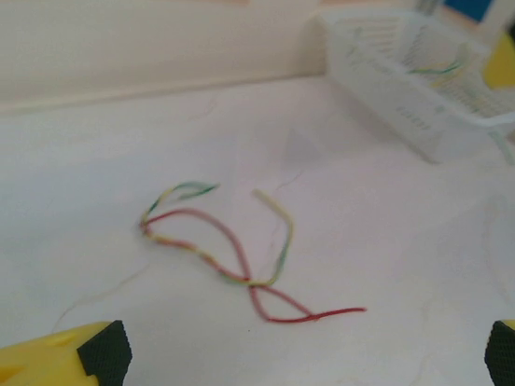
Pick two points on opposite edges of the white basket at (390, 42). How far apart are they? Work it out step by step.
True size ≈ 34.9 cm
Edges: (325, 26), (509, 133)
Apparent size = sqrt((509 - 325)^2 + (133 - 26)^2) = 213 px
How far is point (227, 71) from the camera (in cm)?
60.3
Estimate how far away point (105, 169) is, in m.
0.407
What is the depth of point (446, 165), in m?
0.551
